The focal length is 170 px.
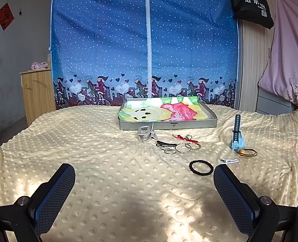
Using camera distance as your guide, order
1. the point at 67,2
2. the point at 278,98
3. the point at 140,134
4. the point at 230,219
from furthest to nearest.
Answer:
1. the point at 278,98
2. the point at 67,2
3. the point at 140,134
4. the point at 230,219

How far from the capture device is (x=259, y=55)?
1.227m

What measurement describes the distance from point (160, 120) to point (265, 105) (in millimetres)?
1203

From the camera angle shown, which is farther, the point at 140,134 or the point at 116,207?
the point at 140,134

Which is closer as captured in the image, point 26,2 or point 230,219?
point 230,219

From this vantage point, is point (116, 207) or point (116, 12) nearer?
point (116, 207)

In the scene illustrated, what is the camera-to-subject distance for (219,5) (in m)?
1.036

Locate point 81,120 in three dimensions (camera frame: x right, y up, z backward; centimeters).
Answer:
(-25.4, 0.1, -59.1)

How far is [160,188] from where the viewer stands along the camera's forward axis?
30.7 cm

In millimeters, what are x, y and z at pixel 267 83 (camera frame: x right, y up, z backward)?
(1053, 329, -1177)

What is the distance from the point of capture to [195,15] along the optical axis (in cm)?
104.1

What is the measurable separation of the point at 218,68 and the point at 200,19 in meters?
0.411

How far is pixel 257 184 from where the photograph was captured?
30.2cm

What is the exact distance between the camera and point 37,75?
4.240ft

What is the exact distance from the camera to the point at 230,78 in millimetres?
1220

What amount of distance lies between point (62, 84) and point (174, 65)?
0.878m

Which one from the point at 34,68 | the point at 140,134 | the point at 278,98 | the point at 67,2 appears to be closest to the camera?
the point at 140,134

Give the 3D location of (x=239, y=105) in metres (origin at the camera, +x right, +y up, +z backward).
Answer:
(0.854, 0.138, -1.387)

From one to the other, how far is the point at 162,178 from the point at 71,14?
132.7 cm

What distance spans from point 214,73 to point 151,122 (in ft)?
2.903

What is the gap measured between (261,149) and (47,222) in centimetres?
53.7

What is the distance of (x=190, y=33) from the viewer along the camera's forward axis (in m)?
1.088

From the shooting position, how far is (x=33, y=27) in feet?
6.484
